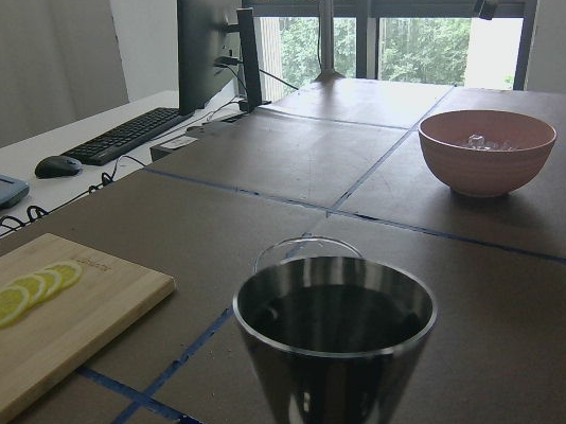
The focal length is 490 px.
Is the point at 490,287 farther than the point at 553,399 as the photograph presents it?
Yes

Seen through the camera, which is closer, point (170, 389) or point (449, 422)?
point (449, 422)

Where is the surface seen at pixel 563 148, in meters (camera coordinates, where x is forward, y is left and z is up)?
(0.896, -0.516, 0.116)

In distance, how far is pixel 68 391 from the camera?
0.461m

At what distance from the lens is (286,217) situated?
730mm

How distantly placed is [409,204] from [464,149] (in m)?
0.116

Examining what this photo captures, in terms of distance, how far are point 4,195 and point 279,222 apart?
2.194 feet

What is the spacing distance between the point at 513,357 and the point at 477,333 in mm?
42

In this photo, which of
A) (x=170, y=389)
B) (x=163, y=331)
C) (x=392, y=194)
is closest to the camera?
(x=170, y=389)

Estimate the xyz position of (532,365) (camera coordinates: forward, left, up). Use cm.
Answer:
(45.2, -23.0, -14.1)

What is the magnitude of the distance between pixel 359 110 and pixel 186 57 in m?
0.423

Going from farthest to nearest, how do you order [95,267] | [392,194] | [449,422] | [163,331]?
1. [392,194]
2. [95,267]
3. [163,331]
4. [449,422]

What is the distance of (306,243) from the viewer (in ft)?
2.182

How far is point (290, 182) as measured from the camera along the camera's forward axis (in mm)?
834

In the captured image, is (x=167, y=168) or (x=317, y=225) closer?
(x=317, y=225)

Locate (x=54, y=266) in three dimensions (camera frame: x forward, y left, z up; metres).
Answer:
(0.615, 0.282, -0.067)

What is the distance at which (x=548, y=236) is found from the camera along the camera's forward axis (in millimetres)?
640

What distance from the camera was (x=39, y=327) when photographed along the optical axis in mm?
520

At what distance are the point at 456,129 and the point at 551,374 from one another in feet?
1.586

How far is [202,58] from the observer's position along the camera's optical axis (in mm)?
1161

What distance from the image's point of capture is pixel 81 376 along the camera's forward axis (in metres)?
0.477

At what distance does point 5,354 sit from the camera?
48.7cm

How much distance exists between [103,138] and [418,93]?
34.37 inches
